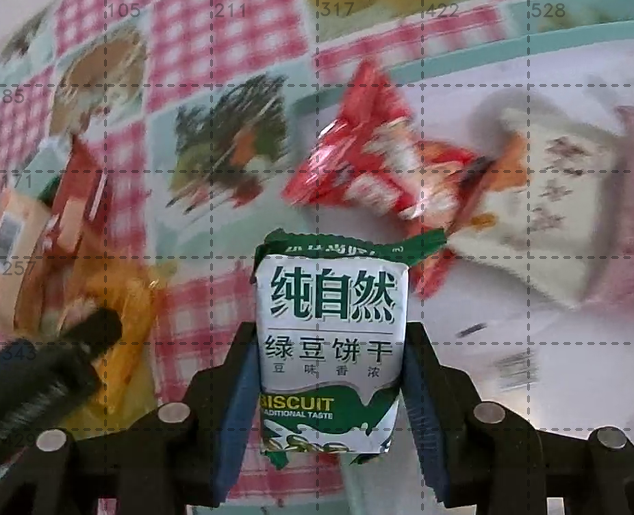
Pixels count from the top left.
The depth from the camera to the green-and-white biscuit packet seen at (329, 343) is 11 cm.
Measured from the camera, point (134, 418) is 22 cm away.
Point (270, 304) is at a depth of 11 cm.
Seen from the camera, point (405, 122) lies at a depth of 16 cm.
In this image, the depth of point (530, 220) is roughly 17 cm.
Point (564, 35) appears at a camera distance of 17 cm.
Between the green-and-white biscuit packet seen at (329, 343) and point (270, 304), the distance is 2 cm.
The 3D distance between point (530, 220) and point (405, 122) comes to 7 cm.
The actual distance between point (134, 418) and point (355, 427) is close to 17 cm.
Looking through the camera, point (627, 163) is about 15 cm away.
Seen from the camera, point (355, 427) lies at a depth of 11 cm.
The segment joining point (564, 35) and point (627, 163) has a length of 8 cm.
